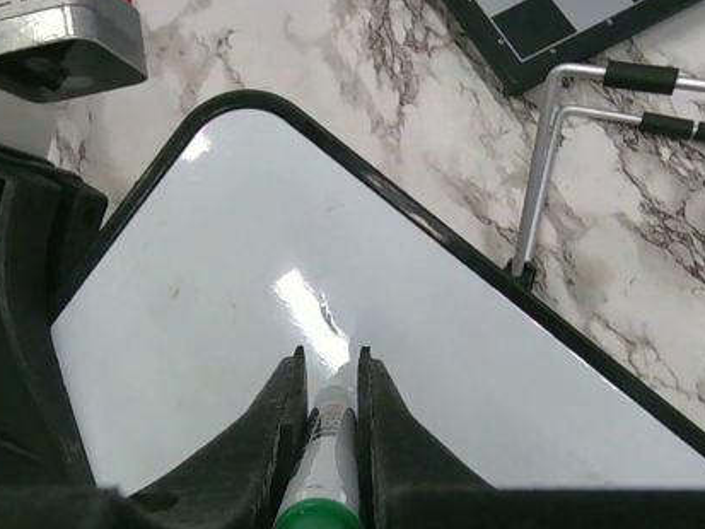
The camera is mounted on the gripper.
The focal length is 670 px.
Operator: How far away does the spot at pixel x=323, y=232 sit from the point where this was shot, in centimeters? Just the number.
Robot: 20.3
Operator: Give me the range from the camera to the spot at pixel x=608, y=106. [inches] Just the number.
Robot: 14.7
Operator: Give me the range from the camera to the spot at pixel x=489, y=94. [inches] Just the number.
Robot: 15.4
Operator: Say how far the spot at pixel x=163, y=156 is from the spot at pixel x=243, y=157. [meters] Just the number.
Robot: 0.026
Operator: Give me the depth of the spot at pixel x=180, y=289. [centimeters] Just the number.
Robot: 20.9
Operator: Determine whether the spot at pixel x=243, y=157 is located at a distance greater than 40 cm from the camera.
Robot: no
